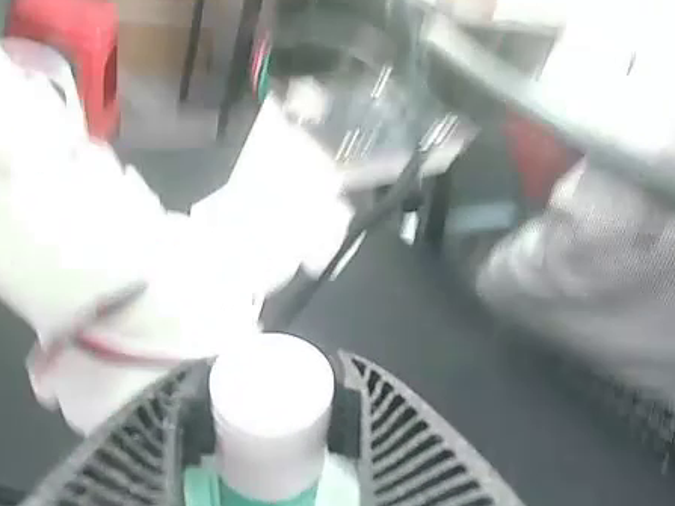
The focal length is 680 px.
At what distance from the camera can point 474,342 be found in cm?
50.6

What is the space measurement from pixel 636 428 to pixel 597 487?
0.251ft

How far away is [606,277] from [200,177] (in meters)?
0.338

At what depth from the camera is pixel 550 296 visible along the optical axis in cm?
56.6

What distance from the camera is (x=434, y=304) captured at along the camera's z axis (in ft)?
1.730

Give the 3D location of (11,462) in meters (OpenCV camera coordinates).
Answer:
(-0.158, 0.102, 0.328)

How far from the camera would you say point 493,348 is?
19.89 inches

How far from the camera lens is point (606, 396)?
0.499m

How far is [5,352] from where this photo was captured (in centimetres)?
37.7

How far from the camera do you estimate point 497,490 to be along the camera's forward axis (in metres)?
0.091

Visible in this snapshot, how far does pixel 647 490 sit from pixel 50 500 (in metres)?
0.439

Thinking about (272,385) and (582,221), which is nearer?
(272,385)

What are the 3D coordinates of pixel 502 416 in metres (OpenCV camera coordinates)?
(0.110, 0.109, 0.452)

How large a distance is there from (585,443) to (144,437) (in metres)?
0.415

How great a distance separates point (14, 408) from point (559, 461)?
32.5 centimetres

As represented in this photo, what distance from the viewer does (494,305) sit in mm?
549

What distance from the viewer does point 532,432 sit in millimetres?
448

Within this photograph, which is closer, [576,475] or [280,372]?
[280,372]

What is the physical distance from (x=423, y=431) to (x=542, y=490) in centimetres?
34.7

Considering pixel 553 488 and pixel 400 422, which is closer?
pixel 400 422

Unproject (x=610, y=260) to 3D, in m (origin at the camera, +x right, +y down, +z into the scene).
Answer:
(0.210, 0.006, 0.525)
